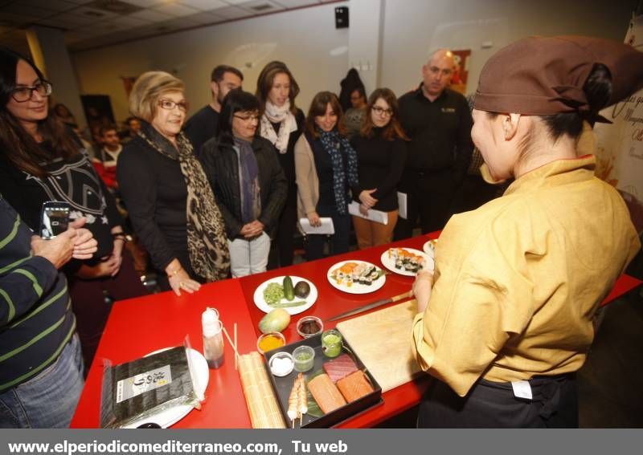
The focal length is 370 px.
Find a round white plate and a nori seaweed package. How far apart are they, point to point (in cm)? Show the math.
Round white plate: at (182, 408), depth ~ 89.4 cm
Nori seaweed package: at (146, 387), depth ~ 90.4 cm
Offset across the image ~ 10.2 cm
Depth offset = 90.4 - 89.4 = 1.0 cm
Total distance = sqrt(offset across the image**2 + depth offset**2) = sqrt(10.2**2 + 1.0**2) = 10.2 cm
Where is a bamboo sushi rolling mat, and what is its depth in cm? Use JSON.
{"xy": [259, 393], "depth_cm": 94.2}
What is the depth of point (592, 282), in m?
0.744
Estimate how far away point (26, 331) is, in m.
1.001
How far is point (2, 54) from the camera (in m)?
1.149
